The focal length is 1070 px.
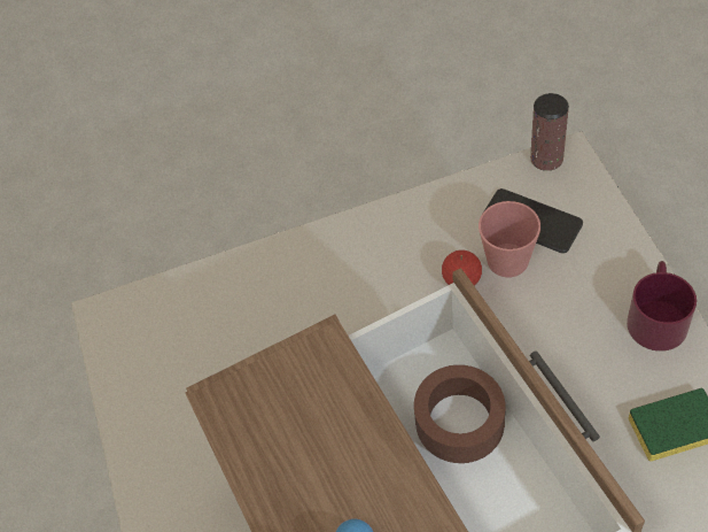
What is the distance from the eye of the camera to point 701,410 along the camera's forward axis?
57.49 inches

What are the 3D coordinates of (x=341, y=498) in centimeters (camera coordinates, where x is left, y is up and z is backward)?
(1.4, -25.4, -117.5)

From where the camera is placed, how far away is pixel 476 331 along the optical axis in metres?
1.331

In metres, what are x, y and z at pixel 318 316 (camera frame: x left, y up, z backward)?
(0.054, -0.077, -1.631)

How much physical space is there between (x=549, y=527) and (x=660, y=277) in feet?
1.464

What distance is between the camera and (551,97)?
165.5cm

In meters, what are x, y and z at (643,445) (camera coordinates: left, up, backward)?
(-0.389, -0.241, -1.458)

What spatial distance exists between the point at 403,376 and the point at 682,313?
453 mm

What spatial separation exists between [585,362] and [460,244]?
0.274 metres

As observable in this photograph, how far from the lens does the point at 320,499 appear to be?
1176 millimetres

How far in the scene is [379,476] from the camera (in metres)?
1.185

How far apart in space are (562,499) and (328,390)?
1.018ft

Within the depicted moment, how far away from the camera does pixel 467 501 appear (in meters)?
1.296

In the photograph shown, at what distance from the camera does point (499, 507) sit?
50.72 inches

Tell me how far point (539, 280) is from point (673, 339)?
0.215 metres

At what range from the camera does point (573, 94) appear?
2.867m

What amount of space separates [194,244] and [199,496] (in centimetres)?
129.6

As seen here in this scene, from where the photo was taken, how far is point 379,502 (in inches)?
45.99
